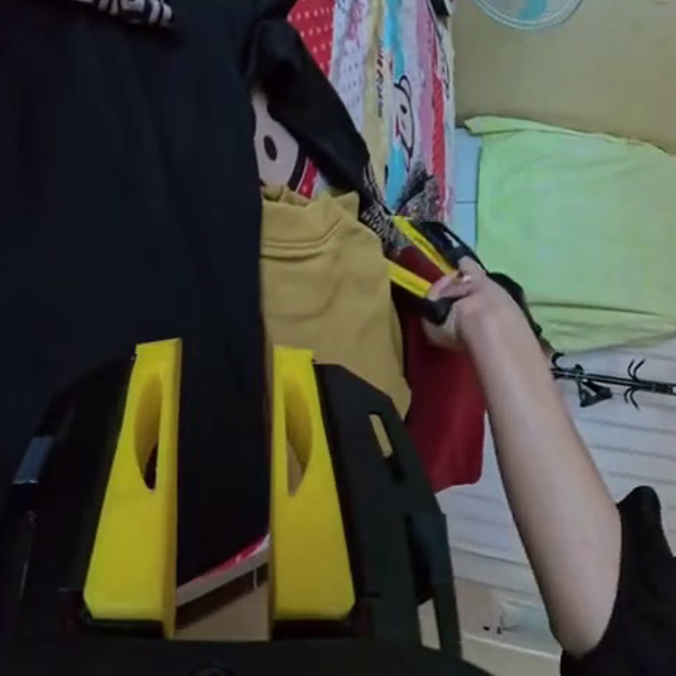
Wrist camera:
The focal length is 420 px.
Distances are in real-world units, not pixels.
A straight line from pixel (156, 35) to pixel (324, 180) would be 0.24 m long.
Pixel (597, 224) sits 1.63 m from the camera.
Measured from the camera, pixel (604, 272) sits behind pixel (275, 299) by 1.31 m.
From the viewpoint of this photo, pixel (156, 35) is 0.20 m away.
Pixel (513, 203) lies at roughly 1.72 m from the camera.
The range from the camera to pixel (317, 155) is 0.39 m.
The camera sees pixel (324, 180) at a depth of 0.42 m.
